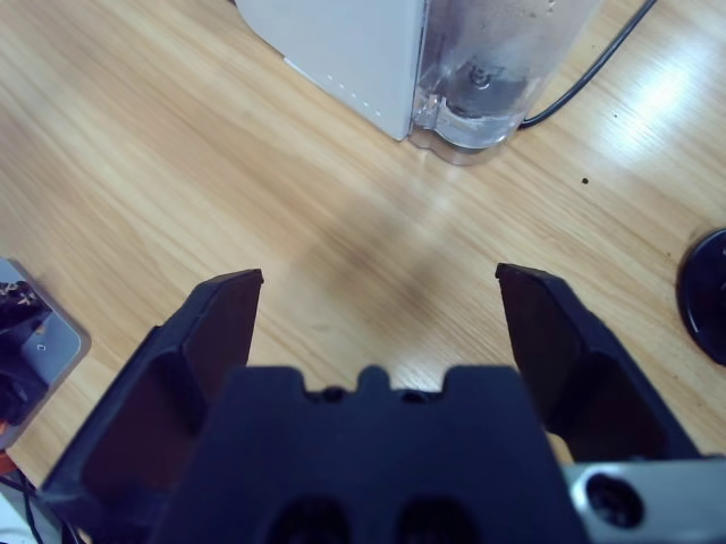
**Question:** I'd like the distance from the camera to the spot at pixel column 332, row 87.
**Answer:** about 26.9 cm

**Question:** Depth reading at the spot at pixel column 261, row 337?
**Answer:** about 25.1 cm

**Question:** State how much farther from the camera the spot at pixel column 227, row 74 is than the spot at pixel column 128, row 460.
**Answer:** about 22.2 cm

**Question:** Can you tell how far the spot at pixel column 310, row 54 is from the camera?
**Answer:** about 25.3 cm

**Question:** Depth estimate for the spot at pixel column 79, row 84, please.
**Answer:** about 28.6 cm

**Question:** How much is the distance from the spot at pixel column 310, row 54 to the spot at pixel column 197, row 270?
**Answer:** about 18.4 cm

